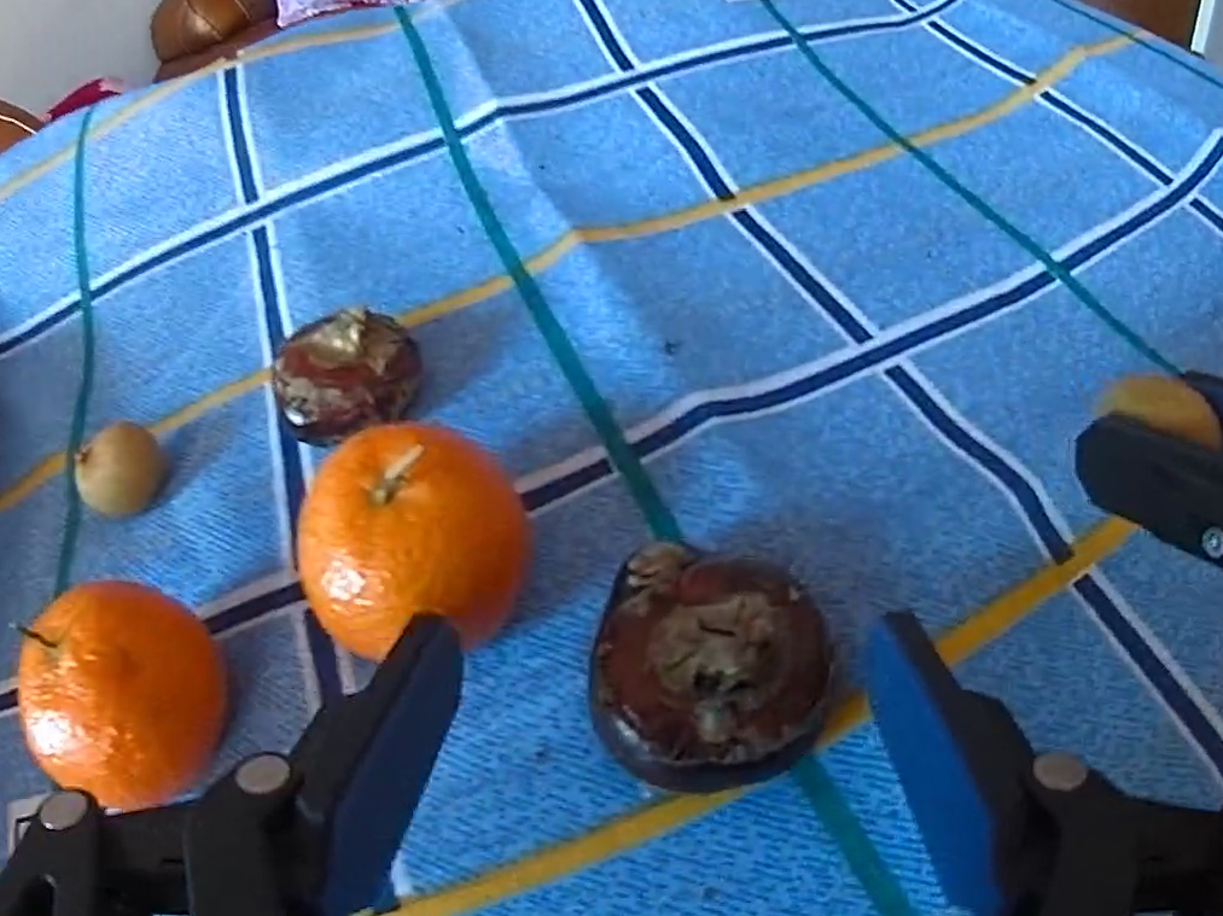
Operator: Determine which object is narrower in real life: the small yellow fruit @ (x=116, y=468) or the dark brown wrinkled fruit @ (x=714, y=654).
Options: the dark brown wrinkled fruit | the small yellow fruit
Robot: the small yellow fruit
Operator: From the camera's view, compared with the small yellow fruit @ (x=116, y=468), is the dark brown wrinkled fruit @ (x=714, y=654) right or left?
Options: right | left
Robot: right
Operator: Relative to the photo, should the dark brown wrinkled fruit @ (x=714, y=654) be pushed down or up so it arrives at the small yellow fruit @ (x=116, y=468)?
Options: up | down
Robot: up
